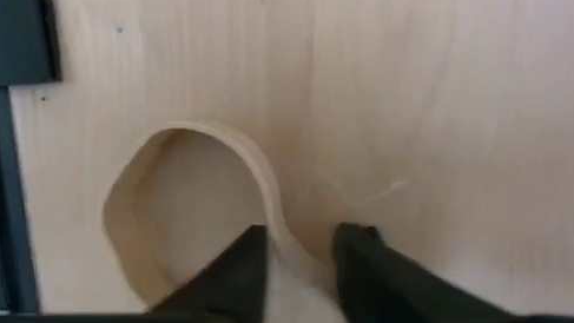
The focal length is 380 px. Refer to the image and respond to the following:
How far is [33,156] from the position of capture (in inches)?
4.01

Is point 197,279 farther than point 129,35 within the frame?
No

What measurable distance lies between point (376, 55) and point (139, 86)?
0.058 metres

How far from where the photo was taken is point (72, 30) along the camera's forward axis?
9.7 centimetres

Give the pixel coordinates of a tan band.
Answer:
(198, 212)

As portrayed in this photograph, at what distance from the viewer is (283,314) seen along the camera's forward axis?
101 millimetres

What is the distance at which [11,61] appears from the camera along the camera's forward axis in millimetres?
98

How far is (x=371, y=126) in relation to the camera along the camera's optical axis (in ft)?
0.296

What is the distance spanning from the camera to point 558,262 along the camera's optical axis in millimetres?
97

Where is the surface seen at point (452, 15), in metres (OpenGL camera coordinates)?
(0.035, 0.031, -0.085)

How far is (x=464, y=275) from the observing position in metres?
0.097

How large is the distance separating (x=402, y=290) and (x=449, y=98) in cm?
4.5

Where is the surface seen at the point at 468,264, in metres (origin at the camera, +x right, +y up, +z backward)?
(0.045, -0.026, -0.096)

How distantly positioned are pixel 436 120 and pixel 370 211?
26mm

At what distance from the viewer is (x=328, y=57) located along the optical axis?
8.8 cm

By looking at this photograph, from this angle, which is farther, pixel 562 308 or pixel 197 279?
pixel 562 308

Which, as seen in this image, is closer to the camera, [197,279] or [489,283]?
[197,279]
